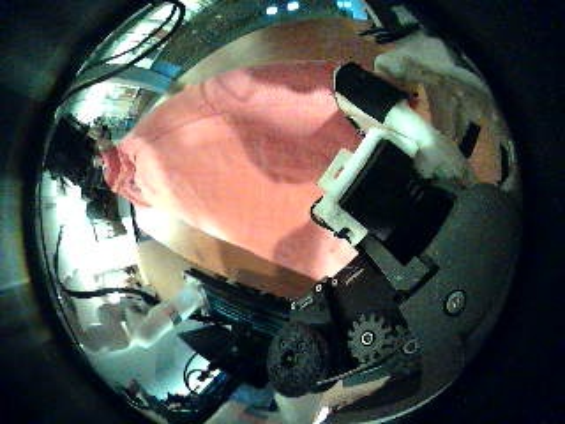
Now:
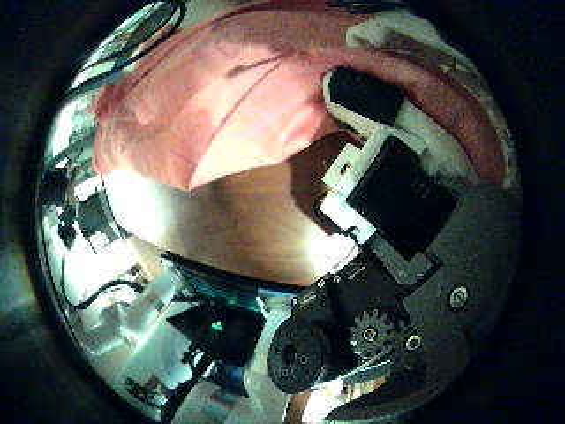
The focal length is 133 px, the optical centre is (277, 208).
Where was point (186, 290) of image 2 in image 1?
[204, 311]
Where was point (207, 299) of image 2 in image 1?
[226, 323]
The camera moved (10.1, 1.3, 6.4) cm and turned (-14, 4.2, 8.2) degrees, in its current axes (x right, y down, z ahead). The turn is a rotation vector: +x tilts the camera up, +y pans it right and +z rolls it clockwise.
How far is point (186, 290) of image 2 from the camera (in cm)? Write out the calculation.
Match in image 1: (204, 311)
Lens distortion: too large to triangulate
Estimated depth ≈ 42.7 cm
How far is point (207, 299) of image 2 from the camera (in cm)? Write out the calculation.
Match in image 1: (226, 323)
Lens distortion: too large to triangulate
Estimated depth ≈ 42.3 cm
